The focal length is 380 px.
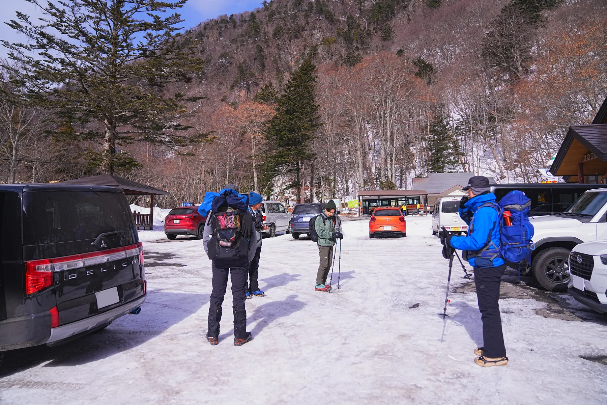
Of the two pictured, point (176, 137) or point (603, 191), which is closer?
point (603, 191)

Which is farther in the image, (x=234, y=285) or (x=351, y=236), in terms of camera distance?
(x=351, y=236)

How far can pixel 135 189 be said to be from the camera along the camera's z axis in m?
22.5

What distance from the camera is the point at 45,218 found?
148 inches

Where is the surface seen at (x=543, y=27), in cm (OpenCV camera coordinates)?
(3082, -2242, 4891)

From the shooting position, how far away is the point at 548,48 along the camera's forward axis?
37.0m

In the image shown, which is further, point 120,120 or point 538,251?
point 120,120

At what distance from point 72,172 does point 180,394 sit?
40487 mm

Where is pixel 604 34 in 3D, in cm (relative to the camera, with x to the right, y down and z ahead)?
(2097, -1168, 2650)

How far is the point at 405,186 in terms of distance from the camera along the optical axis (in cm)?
6719

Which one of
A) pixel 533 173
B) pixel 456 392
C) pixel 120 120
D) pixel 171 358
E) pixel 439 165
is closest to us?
pixel 456 392

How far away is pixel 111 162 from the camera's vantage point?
26.0 m

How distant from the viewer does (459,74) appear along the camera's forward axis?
6056 centimetres

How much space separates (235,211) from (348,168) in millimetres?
61918

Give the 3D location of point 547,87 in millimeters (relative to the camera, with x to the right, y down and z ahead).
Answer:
(18814, -8828, 29359)

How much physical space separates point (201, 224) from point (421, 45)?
2747 inches

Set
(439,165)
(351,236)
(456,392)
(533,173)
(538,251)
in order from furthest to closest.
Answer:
(439,165), (533,173), (351,236), (538,251), (456,392)

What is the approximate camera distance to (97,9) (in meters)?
25.3

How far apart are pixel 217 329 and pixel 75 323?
151 centimetres

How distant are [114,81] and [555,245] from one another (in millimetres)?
26600

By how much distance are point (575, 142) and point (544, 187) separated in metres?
6.26

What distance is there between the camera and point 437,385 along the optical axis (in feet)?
11.3

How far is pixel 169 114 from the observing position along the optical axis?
2605 centimetres
